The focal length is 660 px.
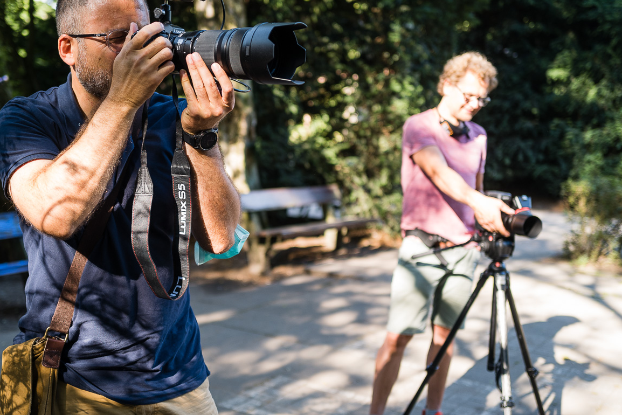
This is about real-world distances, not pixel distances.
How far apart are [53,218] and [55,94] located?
18.6 inches

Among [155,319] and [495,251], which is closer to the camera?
[155,319]

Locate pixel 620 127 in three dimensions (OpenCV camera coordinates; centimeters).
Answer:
(620, -160, 1331)

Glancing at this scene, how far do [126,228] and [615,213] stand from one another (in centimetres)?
721

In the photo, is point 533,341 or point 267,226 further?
point 267,226

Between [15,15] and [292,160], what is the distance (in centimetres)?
416

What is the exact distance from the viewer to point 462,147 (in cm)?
347

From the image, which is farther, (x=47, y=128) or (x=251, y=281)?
(x=251, y=281)

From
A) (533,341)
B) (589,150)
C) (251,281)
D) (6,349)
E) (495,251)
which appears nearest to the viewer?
(6,349)

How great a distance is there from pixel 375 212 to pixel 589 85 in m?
7.35

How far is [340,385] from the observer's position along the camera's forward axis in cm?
443

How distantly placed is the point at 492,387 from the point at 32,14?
7386 mm

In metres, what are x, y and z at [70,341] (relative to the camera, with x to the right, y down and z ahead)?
(-0.61, 0.34, 1.65)

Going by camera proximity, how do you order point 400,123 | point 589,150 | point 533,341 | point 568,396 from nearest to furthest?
point 568,396 < point 533,341 < point 400,123 < point 589,150

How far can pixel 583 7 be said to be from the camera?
14543 millimetres

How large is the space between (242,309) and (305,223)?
170 inches

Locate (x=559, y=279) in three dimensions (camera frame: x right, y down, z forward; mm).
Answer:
(2763, 808, 7305)

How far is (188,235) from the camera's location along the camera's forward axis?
1625 millimetres

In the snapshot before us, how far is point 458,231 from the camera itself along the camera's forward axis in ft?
11.3

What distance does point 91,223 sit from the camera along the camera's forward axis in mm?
1633

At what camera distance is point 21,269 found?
589 cm

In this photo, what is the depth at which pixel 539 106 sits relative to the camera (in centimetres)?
1497

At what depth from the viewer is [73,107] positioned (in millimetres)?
1741
